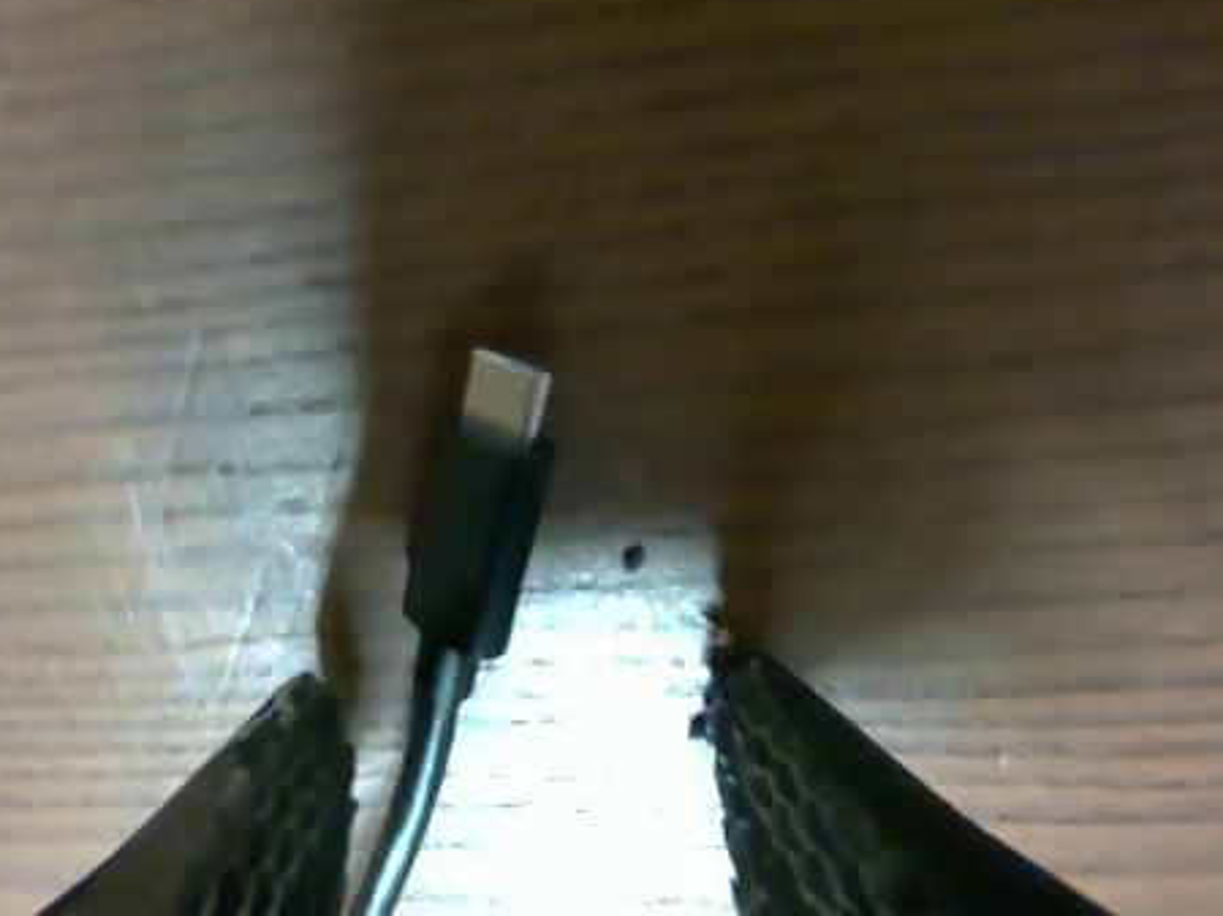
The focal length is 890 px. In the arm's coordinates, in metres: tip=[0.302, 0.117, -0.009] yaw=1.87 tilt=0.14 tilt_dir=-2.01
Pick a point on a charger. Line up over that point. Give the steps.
Charger: pixel (476, 525)
Where the gripper would land: (503, 731)
Error right in the picture ≈ -0.002 m
Error up in the picture ≈ 0.028 m
Picture right, in the arm's axes = (cos(yaw), sin(yaw)) = (cos(1.87), sin(1.87)) = (-0.295, 0.956)
Picture up, in the arm's axes = (-sin(yaw), cos(yaw)) = (-0.956, -0.295)
Move = error right × picture right + error up × picture up = -0.002 × (-0.295, 0.956) + 0.028 × (-0.956, -0.295) = (-0.026, -0.010) m
New position = tip + move = (0.302, 0.117) + (-0.026, -0.010) = (0.276, 0.107) m
Distance to move = √((-0.026)² + (-0.010)²) = 0.028 m
Already lined up (within 0.02 m)? 0.028 ≥ 0.02, so no
